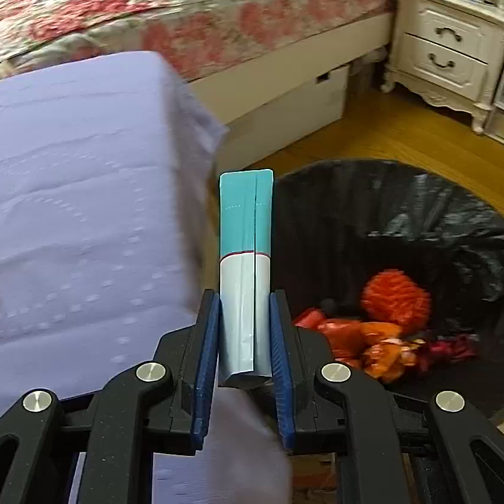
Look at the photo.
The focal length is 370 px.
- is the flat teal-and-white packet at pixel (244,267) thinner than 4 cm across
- Yes.
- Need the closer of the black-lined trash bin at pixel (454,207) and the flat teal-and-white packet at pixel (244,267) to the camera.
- The flat teal-and-white packet.
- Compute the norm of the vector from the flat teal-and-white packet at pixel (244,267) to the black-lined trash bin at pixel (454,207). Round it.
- About 28 cm.
